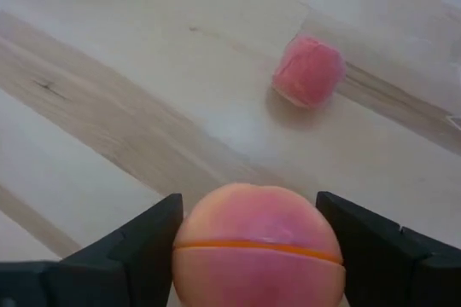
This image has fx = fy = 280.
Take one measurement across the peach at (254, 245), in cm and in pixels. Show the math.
Physical size ~ 4.7 cm
Opposite edges: (175, 245), (338, 245)
Size in pixels = 338 - 175 = 163 px
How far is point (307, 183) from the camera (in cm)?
12.5
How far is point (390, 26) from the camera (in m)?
0.154
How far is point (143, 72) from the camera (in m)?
0.144
